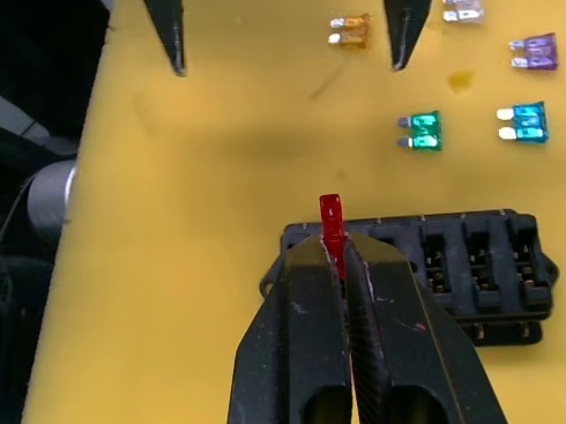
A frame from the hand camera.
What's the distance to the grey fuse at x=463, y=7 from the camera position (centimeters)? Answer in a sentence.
The depth of the grey fuse at x=463, y=7 is 21.9 cm.
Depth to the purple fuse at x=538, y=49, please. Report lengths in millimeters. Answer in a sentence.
Looking through the camera, the purple fuse at x=538, y=49 is about 201 mm away.
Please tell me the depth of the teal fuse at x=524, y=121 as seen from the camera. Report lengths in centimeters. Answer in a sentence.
In this image, the depth of the teal fuse at x=524, y=121 is roughly 19.0 cm.
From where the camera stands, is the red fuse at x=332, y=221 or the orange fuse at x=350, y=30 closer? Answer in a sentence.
Of the red fuse at x=332, y=221 and the orange fuse at x=350, y=30, the shallower in depth is the red fuse.
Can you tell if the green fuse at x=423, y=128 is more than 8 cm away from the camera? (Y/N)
Y.
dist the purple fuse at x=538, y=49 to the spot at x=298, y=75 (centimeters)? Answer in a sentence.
The distance from the purple fuse at x=538, y=49 to the spot at x=298, y=75 is 11.1 cm.
